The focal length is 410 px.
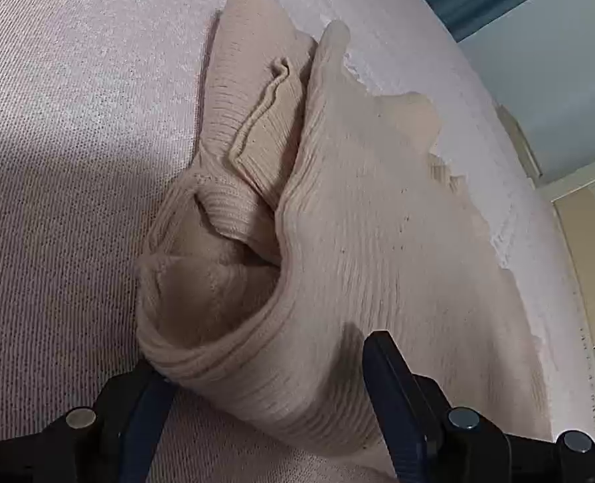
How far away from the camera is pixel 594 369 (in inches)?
46.21

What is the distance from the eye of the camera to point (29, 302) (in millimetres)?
92

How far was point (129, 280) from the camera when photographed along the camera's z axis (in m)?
0.118

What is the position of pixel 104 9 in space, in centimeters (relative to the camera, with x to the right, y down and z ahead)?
(-8.6, -10.5, 14.8)

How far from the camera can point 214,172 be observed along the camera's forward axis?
0.472 feet

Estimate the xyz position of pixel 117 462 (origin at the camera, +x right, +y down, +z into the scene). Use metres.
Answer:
(-0.033, 0.041, 0.062)

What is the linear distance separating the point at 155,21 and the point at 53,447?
186 millimetres

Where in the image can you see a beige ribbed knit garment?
(345, 239)

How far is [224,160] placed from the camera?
148mm

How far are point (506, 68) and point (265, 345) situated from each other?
2.331m

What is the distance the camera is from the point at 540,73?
1.826m

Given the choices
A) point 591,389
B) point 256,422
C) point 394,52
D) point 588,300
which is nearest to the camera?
point 256,422

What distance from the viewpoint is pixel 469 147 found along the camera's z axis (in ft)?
1.973

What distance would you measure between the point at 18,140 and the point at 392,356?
0.419 feet

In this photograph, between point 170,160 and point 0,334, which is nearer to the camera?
point 0,334

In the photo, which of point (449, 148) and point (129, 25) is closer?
point (129, 25)

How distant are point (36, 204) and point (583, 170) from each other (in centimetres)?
212.3

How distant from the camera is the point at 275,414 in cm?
10.6
